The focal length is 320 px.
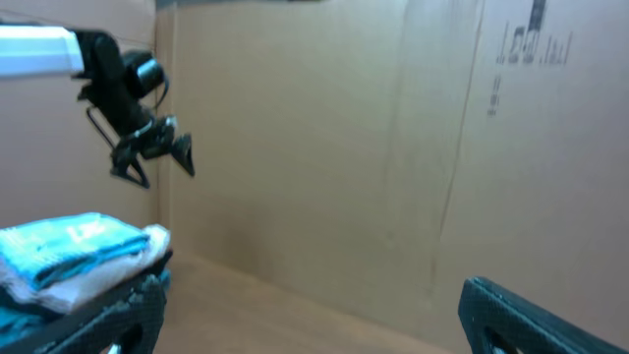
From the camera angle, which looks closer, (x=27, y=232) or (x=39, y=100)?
(x=27, y=232)

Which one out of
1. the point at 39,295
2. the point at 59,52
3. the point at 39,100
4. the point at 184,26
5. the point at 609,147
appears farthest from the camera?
the point at 184,26

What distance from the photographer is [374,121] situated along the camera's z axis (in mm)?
692

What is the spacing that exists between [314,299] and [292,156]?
0.36m

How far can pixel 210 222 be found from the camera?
95.4 cm

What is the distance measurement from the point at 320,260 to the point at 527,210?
44.7 centimetres

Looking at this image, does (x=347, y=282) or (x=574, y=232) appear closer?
(x=574, y=232)

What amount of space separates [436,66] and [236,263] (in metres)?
0.72

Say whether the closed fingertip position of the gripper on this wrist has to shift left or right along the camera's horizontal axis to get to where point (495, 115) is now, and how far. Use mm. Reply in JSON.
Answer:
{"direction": "right", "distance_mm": 338}

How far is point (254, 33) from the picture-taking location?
2.701ft

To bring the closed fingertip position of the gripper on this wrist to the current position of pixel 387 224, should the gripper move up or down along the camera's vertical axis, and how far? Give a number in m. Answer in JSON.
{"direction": "down", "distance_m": 0.073}

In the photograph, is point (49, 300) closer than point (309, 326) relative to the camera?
Yes

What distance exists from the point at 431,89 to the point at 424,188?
198mm

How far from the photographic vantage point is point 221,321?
67.6 cm

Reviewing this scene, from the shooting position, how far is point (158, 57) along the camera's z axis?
40.05 inches

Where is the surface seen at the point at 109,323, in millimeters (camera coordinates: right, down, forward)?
(-45, 33, 70)

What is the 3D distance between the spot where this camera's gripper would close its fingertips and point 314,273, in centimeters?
72.9

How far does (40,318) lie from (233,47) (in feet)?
2.37

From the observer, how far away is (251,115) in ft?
2.80

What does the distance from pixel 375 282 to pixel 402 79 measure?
447mm

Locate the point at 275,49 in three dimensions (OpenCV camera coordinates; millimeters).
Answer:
(-90, -315, 796)

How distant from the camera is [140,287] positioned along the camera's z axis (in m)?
0.08

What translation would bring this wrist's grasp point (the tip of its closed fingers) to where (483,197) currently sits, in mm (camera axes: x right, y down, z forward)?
(326, 6, 509)

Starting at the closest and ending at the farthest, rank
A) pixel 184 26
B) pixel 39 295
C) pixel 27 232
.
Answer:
1. pixel 39 295
2. pixel 27 232
3. pixel 184 26

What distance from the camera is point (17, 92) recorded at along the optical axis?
28.54 inches

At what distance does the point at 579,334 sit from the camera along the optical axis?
6.0 cm

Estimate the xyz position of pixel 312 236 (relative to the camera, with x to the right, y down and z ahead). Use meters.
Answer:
(0.001, 0.151, 0.791)
